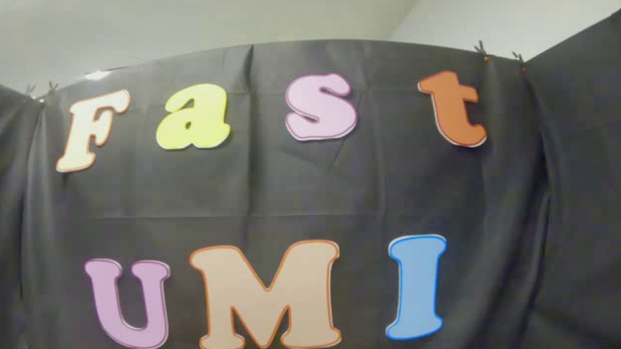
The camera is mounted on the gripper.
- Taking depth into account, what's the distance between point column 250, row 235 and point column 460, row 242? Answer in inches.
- roughly 22.4 inches
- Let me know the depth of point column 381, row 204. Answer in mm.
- roughly 804 millimeters
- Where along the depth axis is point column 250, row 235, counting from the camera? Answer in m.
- roughly 0.762 meters
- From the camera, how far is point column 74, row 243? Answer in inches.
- roughly 27.7 inches
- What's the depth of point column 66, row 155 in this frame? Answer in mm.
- roughly 820 millimeters
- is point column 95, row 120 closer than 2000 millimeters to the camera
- yes
